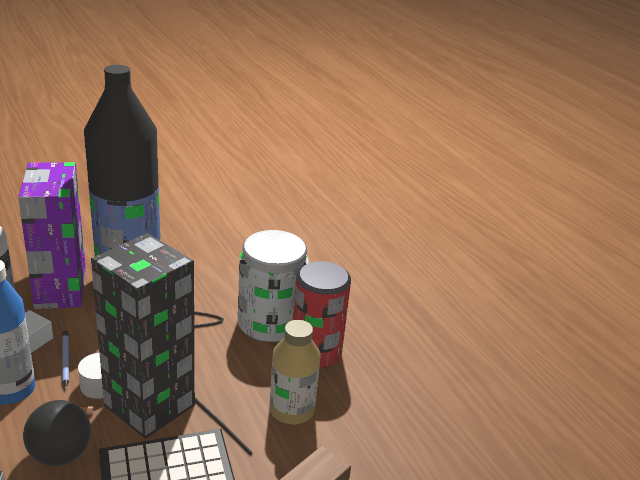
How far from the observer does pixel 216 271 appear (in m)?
1.122

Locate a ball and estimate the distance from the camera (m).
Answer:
(57, 433), 0.765 m

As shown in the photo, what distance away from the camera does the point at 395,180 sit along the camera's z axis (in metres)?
1.413

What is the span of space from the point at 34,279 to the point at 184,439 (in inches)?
12.63

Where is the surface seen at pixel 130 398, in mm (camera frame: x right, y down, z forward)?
(-203, 170, 829)

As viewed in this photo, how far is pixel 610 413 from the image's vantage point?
3.073 feet

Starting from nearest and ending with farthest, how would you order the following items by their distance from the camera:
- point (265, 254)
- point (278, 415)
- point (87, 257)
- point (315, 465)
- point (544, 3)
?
point (315, 465)
point (278, 415)
point (265, 254)
point (87, 257)
point (544, 3)

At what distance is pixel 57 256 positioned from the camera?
978 mm

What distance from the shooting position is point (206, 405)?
893 millimetres

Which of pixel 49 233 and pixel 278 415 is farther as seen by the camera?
pixel 49 233

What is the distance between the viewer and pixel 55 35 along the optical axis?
6.344ft

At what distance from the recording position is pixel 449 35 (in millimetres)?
2210

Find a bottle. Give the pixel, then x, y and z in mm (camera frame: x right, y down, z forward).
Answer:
(121, 165), at (-241, -90, 937)

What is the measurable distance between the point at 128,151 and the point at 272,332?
28.6 centimetres

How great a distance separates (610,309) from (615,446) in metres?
0.281

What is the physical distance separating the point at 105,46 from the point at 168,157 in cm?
62.9

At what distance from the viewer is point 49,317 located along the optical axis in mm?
1003

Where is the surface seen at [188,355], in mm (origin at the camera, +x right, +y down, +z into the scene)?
(-143, 126, 841)

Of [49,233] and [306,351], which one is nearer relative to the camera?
[306,351]
